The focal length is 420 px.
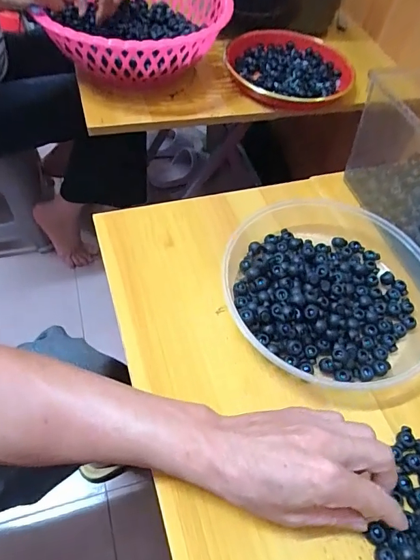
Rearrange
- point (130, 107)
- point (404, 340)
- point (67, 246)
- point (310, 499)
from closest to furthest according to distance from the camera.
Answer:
point (310, 499), point (404, 340), point (130, 107), point (67, 246)

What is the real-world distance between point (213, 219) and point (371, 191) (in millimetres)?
207

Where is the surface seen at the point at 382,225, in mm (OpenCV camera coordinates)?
(197, -63, 474)

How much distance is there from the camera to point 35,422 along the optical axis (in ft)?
0.979

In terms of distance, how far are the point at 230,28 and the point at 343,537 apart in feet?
2.872

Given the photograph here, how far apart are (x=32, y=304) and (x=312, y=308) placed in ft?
2.735

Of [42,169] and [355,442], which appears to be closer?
[355,442]

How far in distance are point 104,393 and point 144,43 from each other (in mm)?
454

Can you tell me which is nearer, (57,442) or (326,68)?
(57,442)

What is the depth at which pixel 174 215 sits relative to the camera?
0.532 metres

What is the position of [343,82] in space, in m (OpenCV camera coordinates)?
(0.234, -0.346, 0.728)

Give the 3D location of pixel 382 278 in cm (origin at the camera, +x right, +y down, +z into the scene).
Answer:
(19.4, -0.1, 46.7)

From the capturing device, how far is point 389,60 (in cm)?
85.0

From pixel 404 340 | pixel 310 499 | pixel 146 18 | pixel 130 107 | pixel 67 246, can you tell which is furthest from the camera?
pixel 67 246

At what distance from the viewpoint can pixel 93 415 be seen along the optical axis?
0.302 m

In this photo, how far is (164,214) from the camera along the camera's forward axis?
0.525 m

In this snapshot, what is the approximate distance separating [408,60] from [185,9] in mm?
444

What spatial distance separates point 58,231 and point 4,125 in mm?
306

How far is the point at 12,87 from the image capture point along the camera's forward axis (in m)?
0.731

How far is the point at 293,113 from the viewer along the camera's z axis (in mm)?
680

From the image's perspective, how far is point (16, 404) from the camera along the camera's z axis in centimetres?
29.9

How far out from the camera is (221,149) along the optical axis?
3.514 feet

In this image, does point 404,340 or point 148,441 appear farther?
point 404,340
